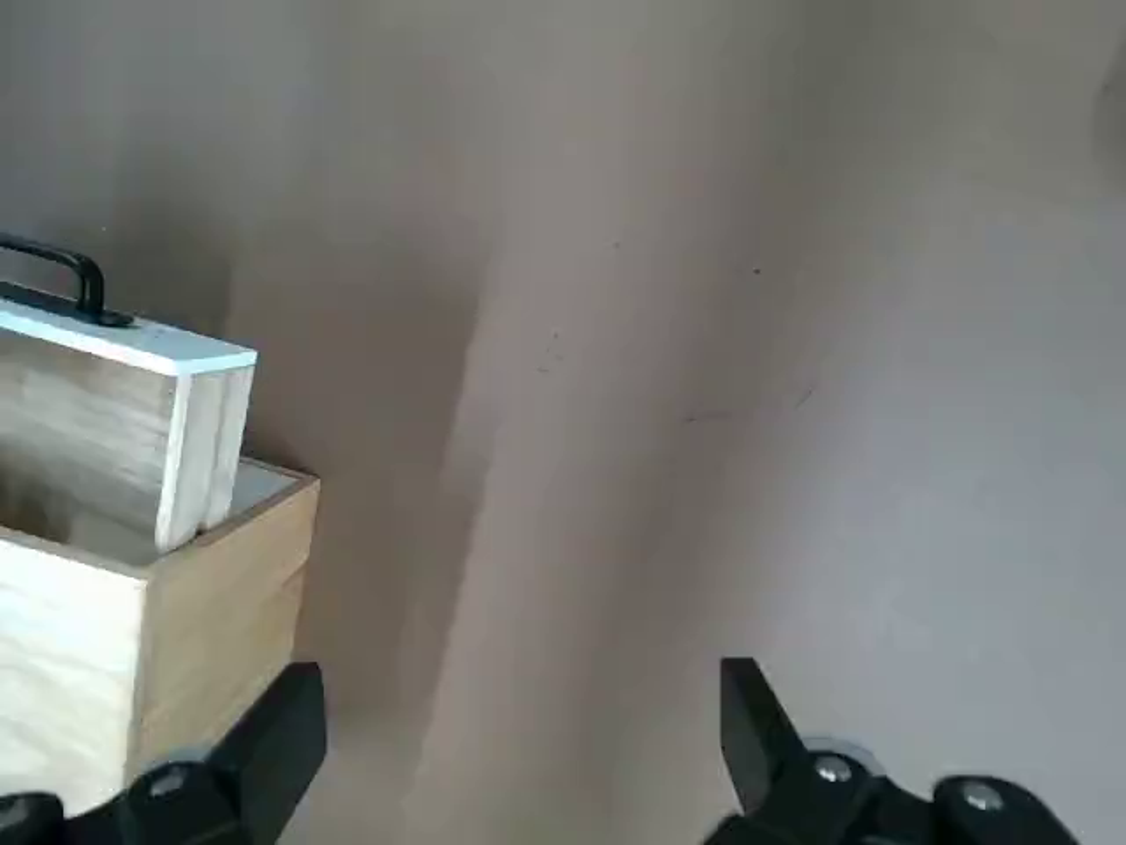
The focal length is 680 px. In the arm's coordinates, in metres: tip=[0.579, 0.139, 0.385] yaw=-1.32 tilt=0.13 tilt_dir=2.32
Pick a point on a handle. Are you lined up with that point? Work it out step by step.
Handle: pixel (88, 308)
Spot straight below the gripper: (614, 408)
Offset right in the image ≈ -0.299 m
Offset up in the image ≈ 0.080 m
Image right, in the arm's axes = (cos(yaw), sin(yaw)) = (cos(-1.32), sin(-1.32)) = (0.248, -0.969)
Image up, in the arm's axes = (-sin(yaw), cos(yaw)) = (0.969, 0.248)
Move = offset right · image right + offset up · image up = -0.299 · (0.248, -0.969) + 0.080 · (0.969, 0.248) = (0.003, 0.310) m
New position = tip + move = (0.579, 0.139) + (0.003, 0.310) = (0.582, 0.449) m
Length of the move = √(0.003² + 0.310²) = 0.310 m
Lined up (within 0.02 m)? 0.310 ≥ 0.02, so no
